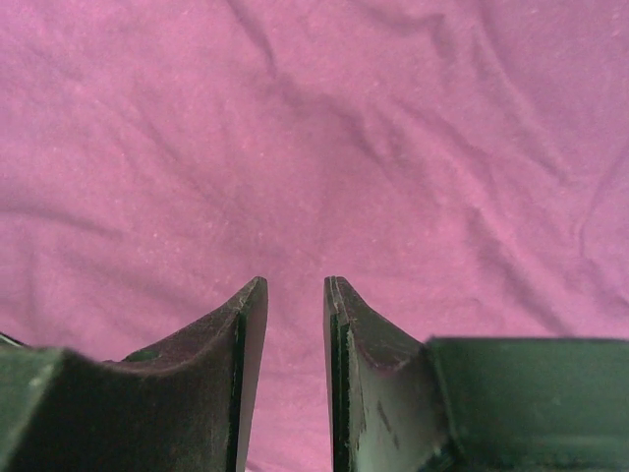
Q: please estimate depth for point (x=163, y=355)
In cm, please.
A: 7.1 centimeters
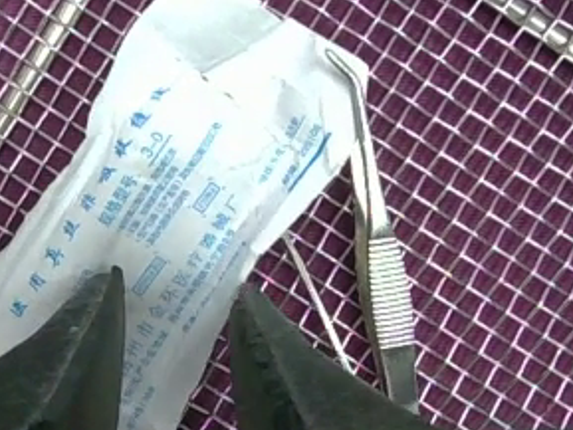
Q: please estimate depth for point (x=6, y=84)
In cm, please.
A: 14.5 centimeters
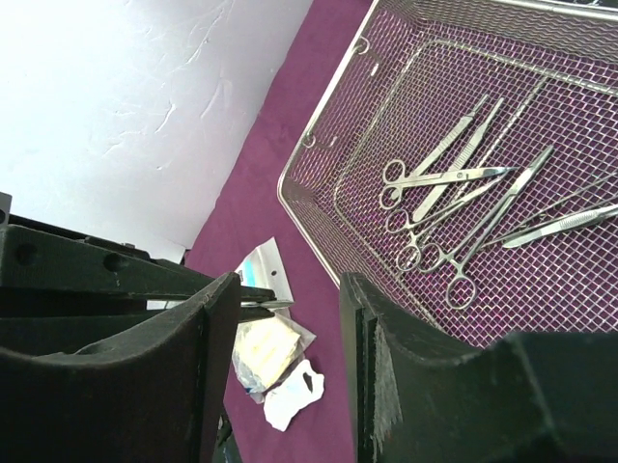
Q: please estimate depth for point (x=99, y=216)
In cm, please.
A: 71.7 centimeters
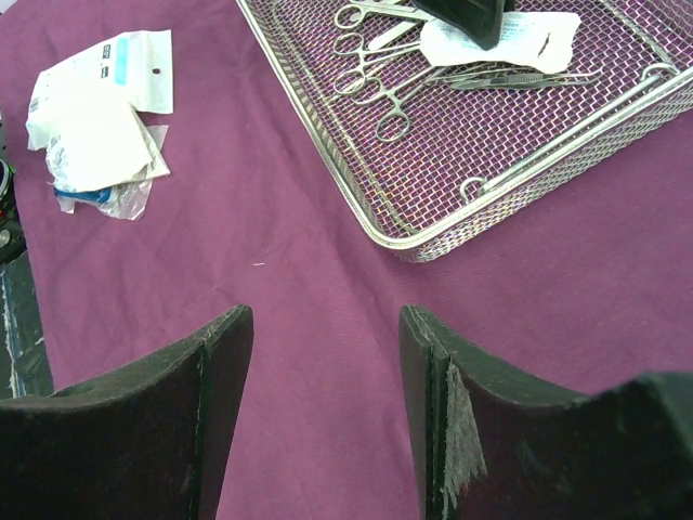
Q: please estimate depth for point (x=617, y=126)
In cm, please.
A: 22.3 centimeters
